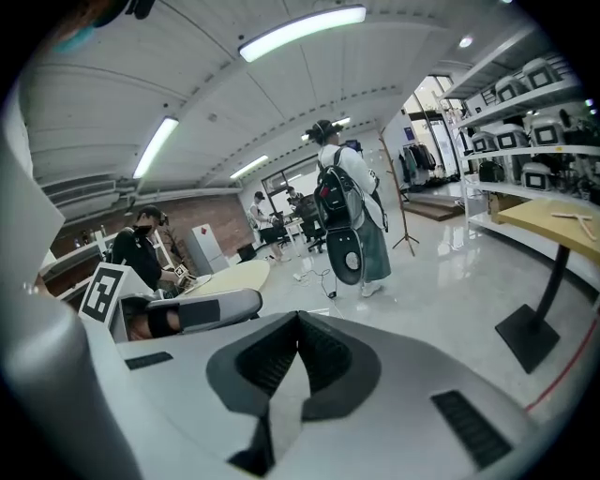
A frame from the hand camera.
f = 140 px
<question>Tell me the distance from the viewpoint to the surface at 210,311. Give it in metres. A rough figure will do. Just the number.</question>
<answer>0.1</answer>
<question>How long would a straight line from the surface at 212,322 to the surface at 373,161 be? Give it in metres. A rough figure will do. Just the number.</question>
<answer>5.0</answer>
<question>Please report the distance between the lens and the surface at 373,161. Give it in metres. A rough figure will do. Just the number.</question>
<answer>3.7</answer>
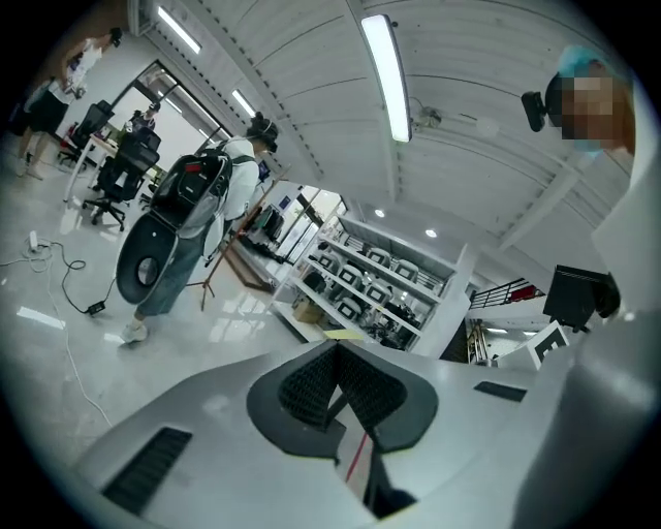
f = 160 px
<question>Tell me the distance from the viewpoint to the surface at 335,160. Give it in metres. A rough figure will do. Just the number.</question>
<answer>2.7</answer>
<question>How long would a straight line from the surface at 443,146 to the surface at 269,292 be? Give it in metres. A rough figure will do. Just the number.</question>
<answer>3.6</answer>
<question>Please report the distance between the lens and the surface at 321,301. Give it in metres. A rough figure will do. Just the number.</question>
<answer>2.1</answer>
